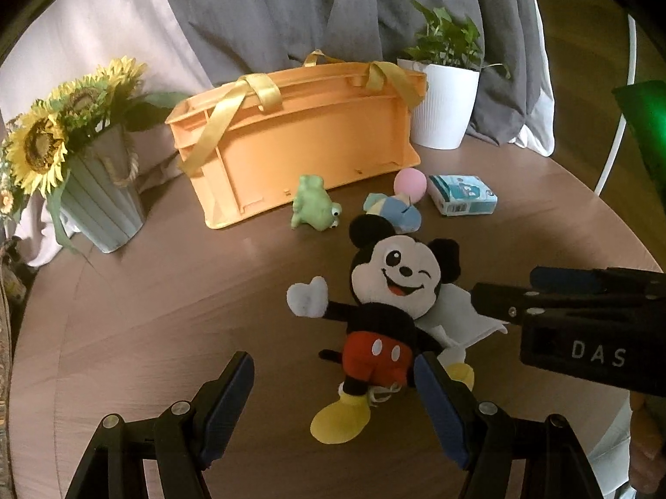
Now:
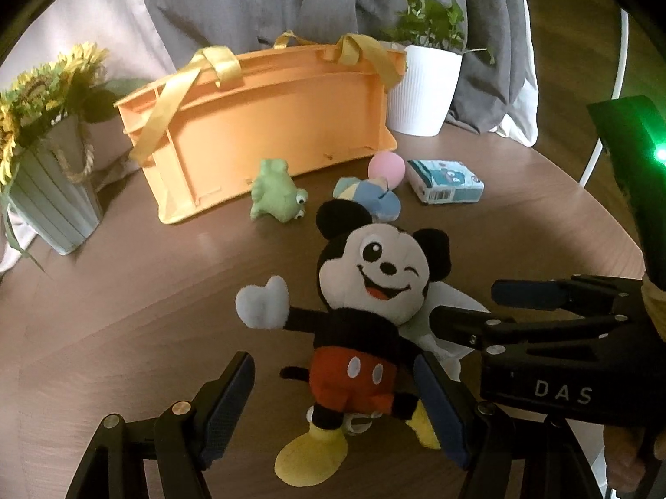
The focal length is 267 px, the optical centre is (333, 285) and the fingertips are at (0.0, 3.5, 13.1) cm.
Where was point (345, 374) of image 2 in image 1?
[370, 352]
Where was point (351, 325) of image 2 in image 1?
[376, 315]
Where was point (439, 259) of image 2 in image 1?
[450, 264]
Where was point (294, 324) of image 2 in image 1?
[332, 314]
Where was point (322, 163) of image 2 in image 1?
[353, 178]
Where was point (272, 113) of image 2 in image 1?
[308, 133]
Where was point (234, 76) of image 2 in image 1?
[275, 101]
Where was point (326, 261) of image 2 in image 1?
[357, 265]
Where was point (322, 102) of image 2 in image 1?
[352, 123]
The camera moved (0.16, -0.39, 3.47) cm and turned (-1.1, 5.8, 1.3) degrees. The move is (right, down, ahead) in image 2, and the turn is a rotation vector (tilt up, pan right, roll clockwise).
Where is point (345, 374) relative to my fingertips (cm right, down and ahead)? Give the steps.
In image 1: (370, 352)
Lens distortion: small
Without the rotation = (370, 352) rotated by (1.1, -5.8, -1.3) degrees = (344, 345)
Shift in y = 345 − 374 = -29 px
Pixels from centre = 345 − 285 = 60 px
Depth = (focal length × move down − pixels from centre × move ahead) ÷ shift = (267 × (-0.39) − 60 × 3.47) ÷ (-29) = (-104.13 − 208.2) ÷ (-29) = -312.33 ÷ (-29) = 10.8 cm
Right of the camera = (x − centre x) × depth ÷ focal length = (345 − 333) × 10.8 ÷ 267 = 0.5 cm
Down from the camera = (y − centre y) × depth ÷ focal length = (374 − 285) × 10.8 ÷ 267 = 3.6 cm
From the fingertips = (right, down, depth) − fingertips = (0.5, 3.6, 10.8) − (0.0, 3.5, 13.1) = (0.5, 0.1, -2.3) cm
Between the fingers? yes
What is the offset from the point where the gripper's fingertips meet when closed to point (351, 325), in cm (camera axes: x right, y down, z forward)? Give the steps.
In image 1: (376, 315)
Lens distortion: small
Without the rotation = (376, 315) rotated by (1.1, -5.8, -1.3) degrees = (349, 309)
Shift in y = 309 − 325 = -16 px
Pixels from centre = 309 − 285 = 24 px
Depth = (focal length × move down − pixels from centre × move ahead) ÷ shift = (267 × (-0.39) − 24 × 3.47) ÷ (-16) = (-104.13 − 83.28) ÷ (-16) = -187.41 ÷ (-16) = 11.7 cm
Right of the camera = (x − centre x) × depth ÷ focal length = (351 − 333) × 11.7 ÷ 267 = 0.8 cm
Down from the camera = (y − centre y) × depth ÷ focal length = (325 − 285) × 11.7 ÷ 267 = 1.8 cm
From the fingertips = (right, down, depth) − fingertips = (0.8, 1.8, 11.7) − (0.0, 3.5, 13.1) = (0.8, -1.7, -1.4) cm
Between the fingers? no
